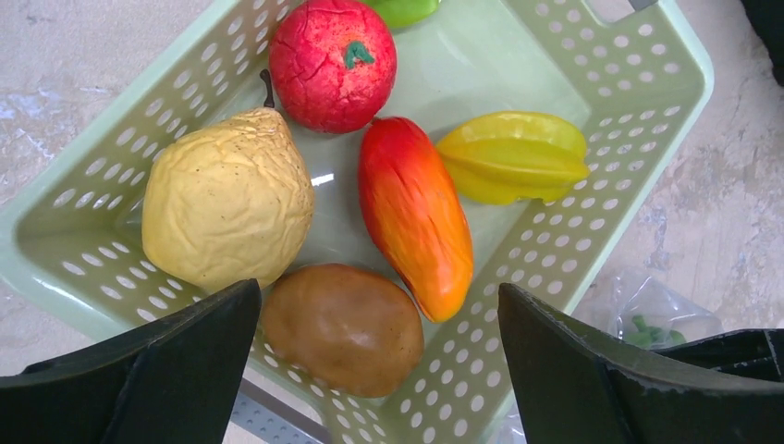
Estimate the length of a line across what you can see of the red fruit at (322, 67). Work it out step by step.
Actual span ≈ 5.9 cm
Edge pixels: (270, 67), (396, 67)
Span in pixels = 396 − 270 = 126 px
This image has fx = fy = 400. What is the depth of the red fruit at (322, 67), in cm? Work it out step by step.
Distance = focal length × actual span / span in pixels = 400 × 5.9 / 126 = 18.7 cm
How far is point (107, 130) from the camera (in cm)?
13.3
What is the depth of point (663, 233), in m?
0.343
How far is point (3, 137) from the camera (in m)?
0.188
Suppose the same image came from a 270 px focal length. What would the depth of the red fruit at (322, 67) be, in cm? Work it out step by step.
Distance = focal length × actual span / span in pixels = 270 × 5.9 / 126 = 12.6 cm
